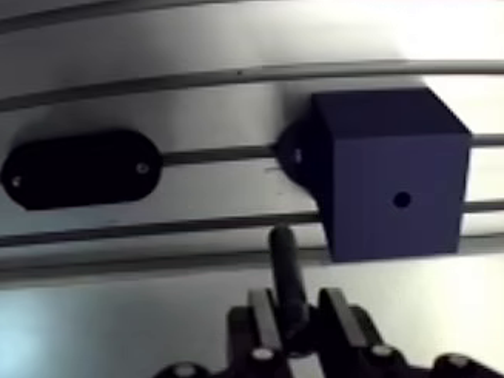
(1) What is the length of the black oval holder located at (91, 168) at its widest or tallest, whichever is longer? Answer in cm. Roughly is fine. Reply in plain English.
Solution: 10 cm, roughly.
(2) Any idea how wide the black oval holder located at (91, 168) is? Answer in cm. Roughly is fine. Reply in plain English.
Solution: Best guess: 4 cm.
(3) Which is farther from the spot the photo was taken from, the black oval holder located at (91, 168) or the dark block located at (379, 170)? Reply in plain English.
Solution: Farther: the black oval holder
